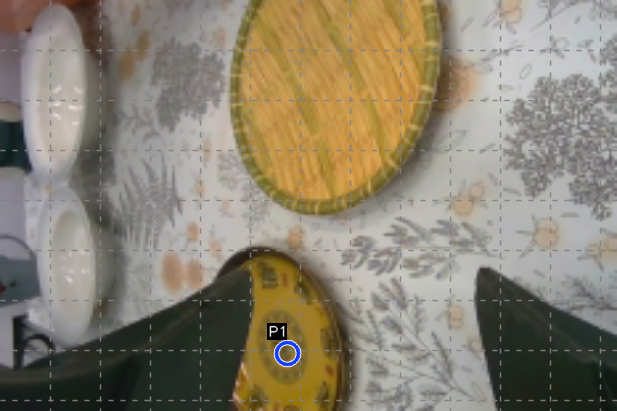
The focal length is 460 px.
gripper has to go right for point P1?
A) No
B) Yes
A
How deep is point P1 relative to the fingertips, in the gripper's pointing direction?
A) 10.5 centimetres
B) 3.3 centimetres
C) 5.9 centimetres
C
